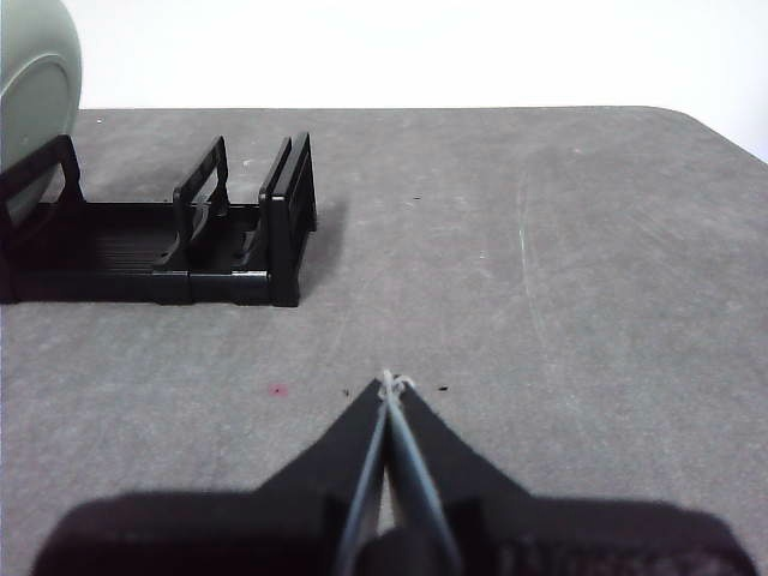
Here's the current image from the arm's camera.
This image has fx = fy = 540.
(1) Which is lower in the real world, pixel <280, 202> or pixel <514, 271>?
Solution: pixel <514, 271>
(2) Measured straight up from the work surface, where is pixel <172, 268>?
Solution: 2.2 cm
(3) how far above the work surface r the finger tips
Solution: 11.3 cm
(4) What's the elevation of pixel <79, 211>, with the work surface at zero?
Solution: 1.7 cm
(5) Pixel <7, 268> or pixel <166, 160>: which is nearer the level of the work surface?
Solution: pixel <166, 160>
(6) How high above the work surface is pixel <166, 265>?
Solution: 2.5 cm
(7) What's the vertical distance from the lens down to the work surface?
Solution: 20.9 cm
